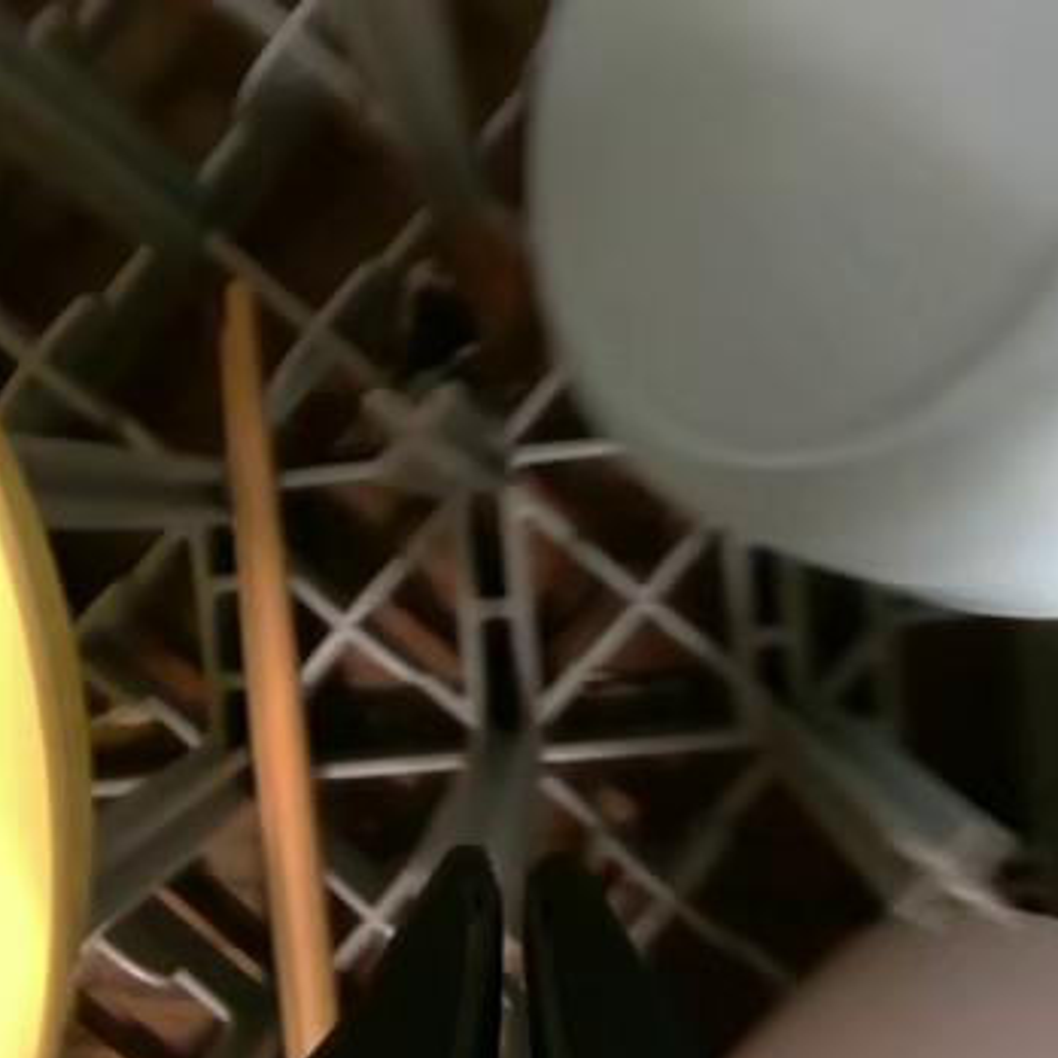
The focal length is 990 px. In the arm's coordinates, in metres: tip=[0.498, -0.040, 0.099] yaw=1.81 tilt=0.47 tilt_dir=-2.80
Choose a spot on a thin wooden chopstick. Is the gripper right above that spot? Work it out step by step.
Thin wooden chopstick: at (262, 700)
Where the gripper would land: (530, 736)
Gap right in the picture: about -0.050 m
Gap up in the picture: about 0.006 m
Picture right, in the arm's axes = (cos(yaw), sin(yaw)) = (cos(1.81), sin(1.81)) = (-0.237, 0.972)
Picture up, in the arm's axes = (-sin(yaw), cos(yaw)) = (-0.972, -0.237)
Move = gap right * picture right + gap up * picture up = -0.050 * (-0.237, 0.972) + 0.006 * (-0.972, -0.237) = (0.006, -0.050) m
Goal = tip + move = (0.498, -0.040) + (0.006, -0.050) = (0.504, -0.090) m
Length of the move = sqrt(0.006^2 + (-0.050)^2) = 0.050 m
Lined up (within 0.02 m)? 0.050 >= 0.02, so no
